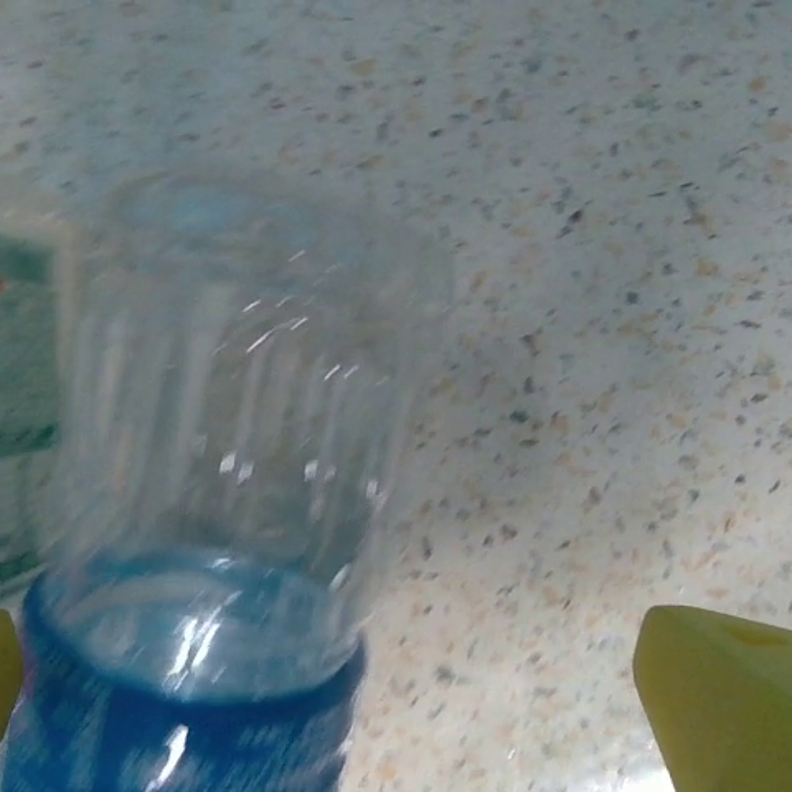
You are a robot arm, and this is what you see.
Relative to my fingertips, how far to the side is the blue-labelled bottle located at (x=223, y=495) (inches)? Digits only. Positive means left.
0.9
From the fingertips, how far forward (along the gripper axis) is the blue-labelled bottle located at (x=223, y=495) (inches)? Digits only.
2.4
